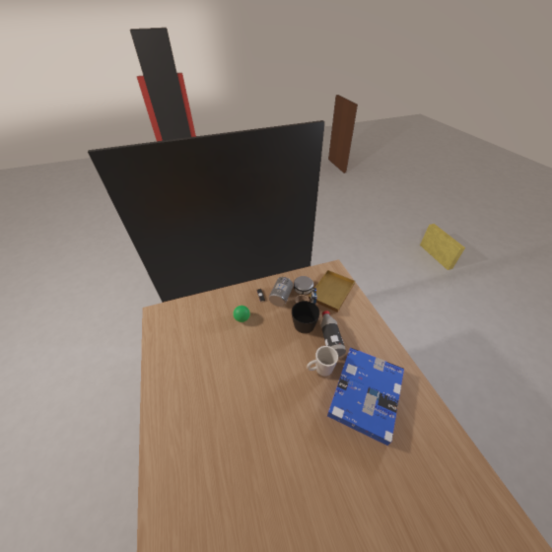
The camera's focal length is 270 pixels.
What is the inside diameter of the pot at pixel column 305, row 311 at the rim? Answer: 103 millimetres
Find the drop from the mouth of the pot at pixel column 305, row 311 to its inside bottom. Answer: 76 millimetres
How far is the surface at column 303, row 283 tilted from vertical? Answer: 89°
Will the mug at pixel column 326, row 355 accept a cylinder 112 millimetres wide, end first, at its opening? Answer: no
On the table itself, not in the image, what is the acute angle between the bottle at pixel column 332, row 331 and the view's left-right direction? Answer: 83°
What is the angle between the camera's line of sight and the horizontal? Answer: 45°
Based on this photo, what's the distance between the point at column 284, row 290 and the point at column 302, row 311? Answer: 112 millimetres
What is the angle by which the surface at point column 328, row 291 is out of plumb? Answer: 90°
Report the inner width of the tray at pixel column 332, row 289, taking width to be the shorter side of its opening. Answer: 127 millimetres
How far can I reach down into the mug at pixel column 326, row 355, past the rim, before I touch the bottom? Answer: 83 millimetres
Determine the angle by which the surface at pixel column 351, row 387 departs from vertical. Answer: 90°
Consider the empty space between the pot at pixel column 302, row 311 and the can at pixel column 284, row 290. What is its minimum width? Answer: 60 millimetres
